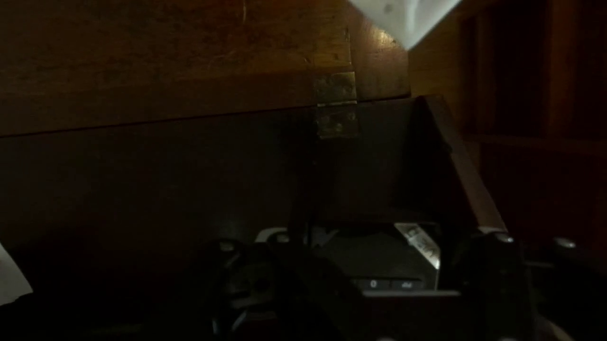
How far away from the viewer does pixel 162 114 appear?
36.3 centimetres

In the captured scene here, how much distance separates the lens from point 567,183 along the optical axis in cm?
78.3

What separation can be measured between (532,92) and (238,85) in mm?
757

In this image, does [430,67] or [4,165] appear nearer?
[4,165]

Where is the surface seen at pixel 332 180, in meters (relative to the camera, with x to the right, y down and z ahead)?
(0.029, 0.008, 0.376)

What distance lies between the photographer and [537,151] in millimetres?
852

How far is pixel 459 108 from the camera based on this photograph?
1.076 metres

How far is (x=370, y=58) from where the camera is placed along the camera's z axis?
1.174 feet

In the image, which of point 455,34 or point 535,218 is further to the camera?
point 455,34

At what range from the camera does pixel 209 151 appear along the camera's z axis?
0.369 meters

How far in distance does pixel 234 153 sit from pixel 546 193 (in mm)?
832

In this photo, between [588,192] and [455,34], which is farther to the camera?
[455,34]

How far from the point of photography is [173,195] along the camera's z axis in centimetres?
37.6

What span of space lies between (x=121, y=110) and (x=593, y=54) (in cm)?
81.0

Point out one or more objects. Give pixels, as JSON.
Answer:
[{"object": "remote", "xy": [365, 258]}]

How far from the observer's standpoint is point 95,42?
353 mm

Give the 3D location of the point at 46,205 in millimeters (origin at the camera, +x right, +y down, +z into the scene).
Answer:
(-279, 36, 375)

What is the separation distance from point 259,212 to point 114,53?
22.1cm
